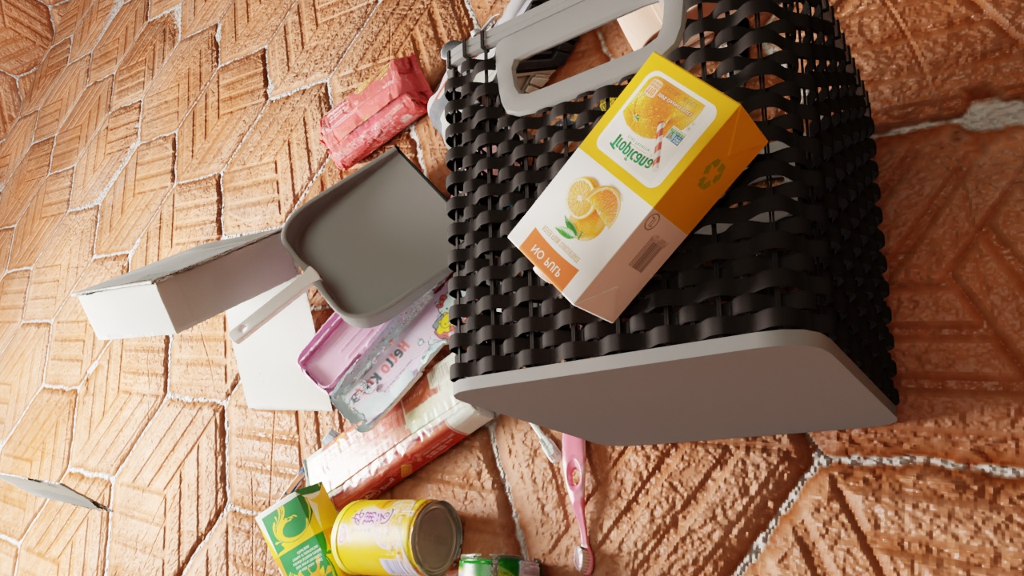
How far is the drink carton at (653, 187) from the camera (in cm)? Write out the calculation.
Endpoints: (718, 90), (558, 291)
Real size ≈ 12.8 cm
Apparent size = √((718 − 558)² + (291 − 90)²) = 257 px
Focal length ≈ 730 px
Depth = focal length × real size / apparent size = 730 × 12.8 / 257 = 36.4 cm
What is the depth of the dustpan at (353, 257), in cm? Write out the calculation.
Endpoints: (230, 340), (443, 197)
Real size ≈ 26.2 cm
Apparent size = √((443 − 230)² + (340 − 197)²) = 257 px
Depth = focal length × real size / apparent size = 730 × 26.2 / 257 = 74.4 cm
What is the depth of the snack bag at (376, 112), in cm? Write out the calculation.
Endpoints: (325, 147), (424, 76)
Real size ≈ 15.5 cm
Apparent size = √((424 − 325)² + (147 − 76)²) = 122 px
Depth = focal length × real size / apparent size = 730 × 15.5 / 122 = 92.7 cm
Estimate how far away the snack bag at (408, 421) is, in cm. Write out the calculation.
Endpoints: (301, 484), (452, 382)
Real size ≈ 18.1 cm
Apparent size = √((452 − 301)² + (484 − 382)²) = 182 px
Depth = focal length × real size / apparent size = 730 × 18.1 / 182 = 72.6 cm
